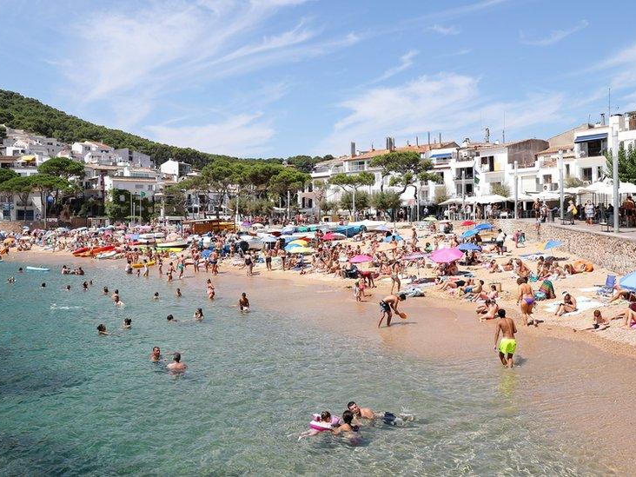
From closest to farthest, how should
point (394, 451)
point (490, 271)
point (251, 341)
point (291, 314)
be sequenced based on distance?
point (394, 451), point (251, 341), point (291, 314), point (490, 271)

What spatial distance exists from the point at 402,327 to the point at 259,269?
18.7 m

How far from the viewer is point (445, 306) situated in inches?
847

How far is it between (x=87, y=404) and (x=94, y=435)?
74.7 inches

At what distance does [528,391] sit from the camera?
11853mm

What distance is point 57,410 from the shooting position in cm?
1213

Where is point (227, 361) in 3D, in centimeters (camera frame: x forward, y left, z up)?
(1533, 240, -326)

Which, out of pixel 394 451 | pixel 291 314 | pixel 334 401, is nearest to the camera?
pixel 394 451

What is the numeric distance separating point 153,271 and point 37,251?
78.0 feet

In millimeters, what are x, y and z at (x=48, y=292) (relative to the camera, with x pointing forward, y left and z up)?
(30176, 14060, -2807)

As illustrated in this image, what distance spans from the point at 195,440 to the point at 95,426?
228cm

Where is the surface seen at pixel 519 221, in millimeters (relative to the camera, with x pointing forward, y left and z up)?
(36722, -12673, 1040)

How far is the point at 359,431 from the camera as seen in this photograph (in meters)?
10.2

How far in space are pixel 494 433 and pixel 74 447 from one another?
7.36m

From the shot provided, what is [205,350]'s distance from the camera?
16726 millimetres

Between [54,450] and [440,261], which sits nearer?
[54,450]

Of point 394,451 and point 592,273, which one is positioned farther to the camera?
point 592,273

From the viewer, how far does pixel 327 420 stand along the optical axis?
10220 millimetres

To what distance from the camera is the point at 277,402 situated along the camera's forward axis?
12.0 m

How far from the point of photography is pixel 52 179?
70258mm

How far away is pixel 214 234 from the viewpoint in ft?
160

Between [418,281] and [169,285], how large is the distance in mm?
13853
